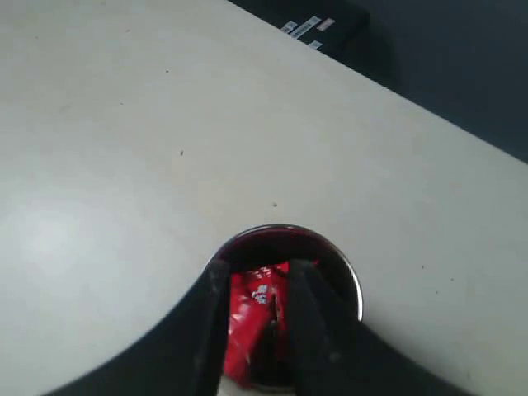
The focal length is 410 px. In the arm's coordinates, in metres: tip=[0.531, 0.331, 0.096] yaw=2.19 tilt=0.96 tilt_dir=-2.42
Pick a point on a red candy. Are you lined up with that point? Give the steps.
Red candy: pixel (248, 322)
Spot straight below the gripper: (272, 320)
Offset right in the image ≈ -0.008 m
Offset up in the image ≈ -0.001 m
Image right, in the arm's axes = (cos(yaw), sin(yaw)) = (cos(2.19), sin(2.19)) = (-0.580, 0.814)
Image up, in the arm's axes = (-sin(yaw), cos(yaw)) = (-0.814, -0.580)
Move = offset right × image right + offset up × image up = -0.008 × (-0.580, 0.814) + (-0.001) × (-0.814, -0.580) = (0.005, -0.006) m
Target = tip + move = (0.531, 0.331) + (0.005, -0.006) = (0.536, 0.325) m
Distance to move = √(0.005² + (-0.006)²) = 0.008 m
Lined up (within 0.02 m)? 0.008 < 0.02, so yes
